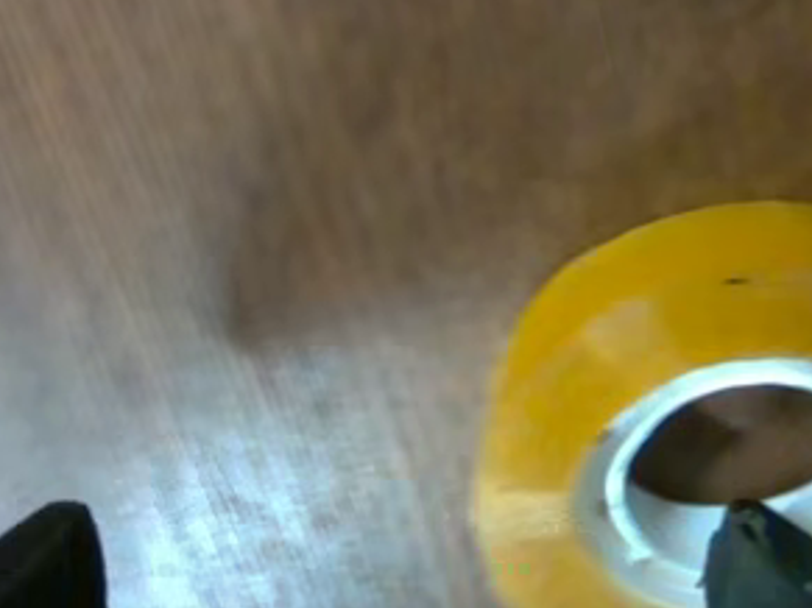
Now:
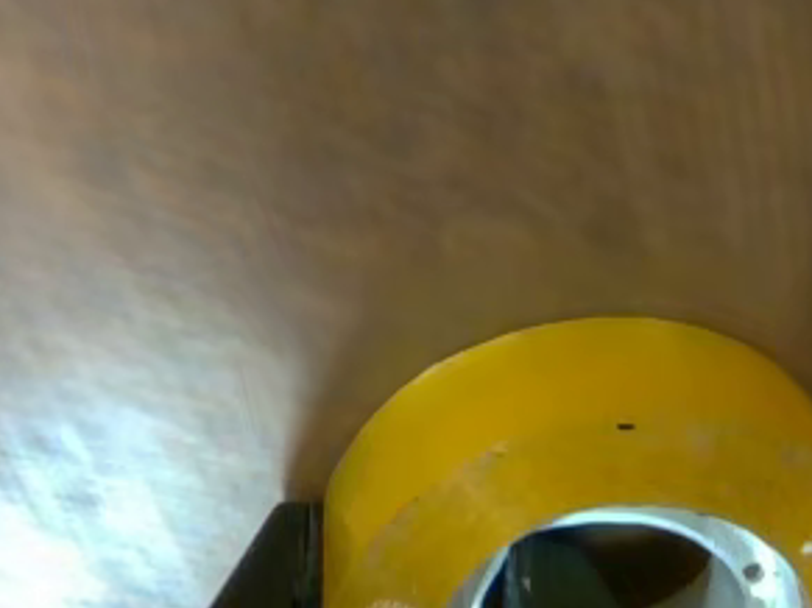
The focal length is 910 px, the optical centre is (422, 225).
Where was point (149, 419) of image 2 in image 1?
[387, 342]
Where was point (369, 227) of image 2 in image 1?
[588, 186]
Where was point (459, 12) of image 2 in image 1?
[679, 1]
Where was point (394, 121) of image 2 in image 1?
[616, 94]
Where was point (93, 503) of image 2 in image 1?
[334, 411]
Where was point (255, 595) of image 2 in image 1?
on the gripper
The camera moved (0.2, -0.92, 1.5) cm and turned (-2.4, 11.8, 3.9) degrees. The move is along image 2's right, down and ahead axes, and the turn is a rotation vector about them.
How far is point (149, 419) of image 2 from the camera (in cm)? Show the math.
Same point in image 1: (387, 342)
Lens distortion: small
Corrected for the turn = (387, 342) rotated by (2.4, -11.8, -3.9) degrees = (203, 315)
Shift in y = 315 - 419 = -104 px
Pixels from centre = 315 - 225 = 90 px
Depth = (focal length * move down - pixels from centre * move ahead) / shift = (910 * (-0.92) - 90 * 1.5) / (-104) = (-837.2 - 135) / (-104) = -972.2 / (-104) = 9.3 cm
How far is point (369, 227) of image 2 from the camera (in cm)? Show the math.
Same point in image 1: (588, 186)
Lens distortion: small
Corrected for the turn = (588, 186) rotated by (2.4, -11.8, -3.9) degrees = (395, 144)
Shift in y = 144 - 227 = -83 px
Pixels from centre = 144 - 225 = -81 px
Depth = (focal length * move down - pixels from centre * move ahead) / shift = (910 * (-0.92) - (-81) * 1.5) / (-83) = (-837.2 - (-121.5)) / (-83) = -715.7 / (-83) = 8.6 cm
